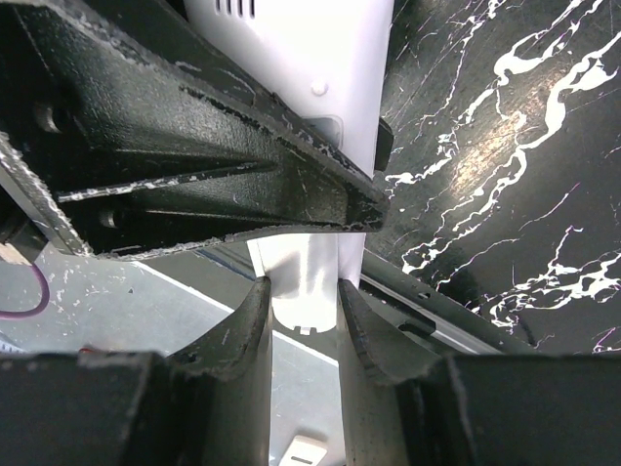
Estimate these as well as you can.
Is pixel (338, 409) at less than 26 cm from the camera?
No.

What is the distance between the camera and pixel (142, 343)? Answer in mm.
Pixel (142, 343) sits about 517 mm away.

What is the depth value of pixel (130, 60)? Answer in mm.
Somewhere near 64 mm.

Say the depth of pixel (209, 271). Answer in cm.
Roughly 39.8 cm.

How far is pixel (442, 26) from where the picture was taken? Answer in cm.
Roughly 23.0 cm.

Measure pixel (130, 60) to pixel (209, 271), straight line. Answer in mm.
Straight line: 349 mm.

